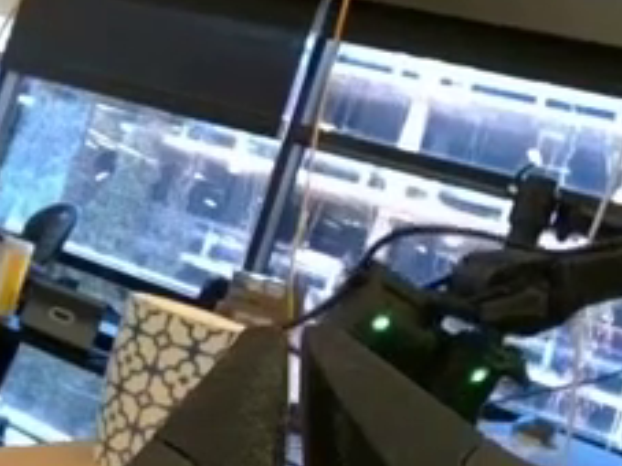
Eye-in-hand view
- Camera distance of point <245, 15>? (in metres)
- 3.729 metres
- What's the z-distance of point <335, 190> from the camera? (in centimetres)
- 361.6 centimetres
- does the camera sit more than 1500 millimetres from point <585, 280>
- No
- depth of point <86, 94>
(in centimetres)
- 391.3 centimetres
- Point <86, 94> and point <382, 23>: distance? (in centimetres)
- 135.2 centimetres
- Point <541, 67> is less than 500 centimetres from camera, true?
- Yes
